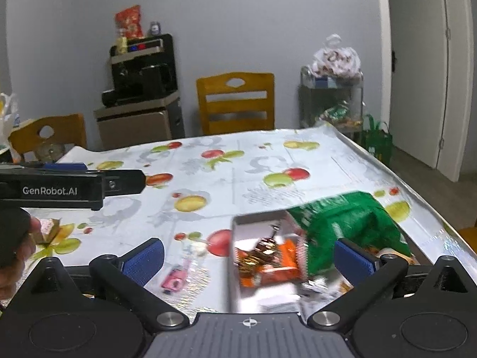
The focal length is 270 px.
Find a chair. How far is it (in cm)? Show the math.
Location: (236, 103)
Opposite edges: (199, 105), (274, 98)
Size in the image = sqrt((274 - 199)^2 + (105 - 98)^2) = 75 px
True size ≈ 40.7 cm
Distance from the camera = focal length * true size / size in the image = 270 * 40.7 / 75 = 146.5 cm
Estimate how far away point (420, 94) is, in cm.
206.9
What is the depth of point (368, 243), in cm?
23.9
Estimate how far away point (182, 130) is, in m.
1.529
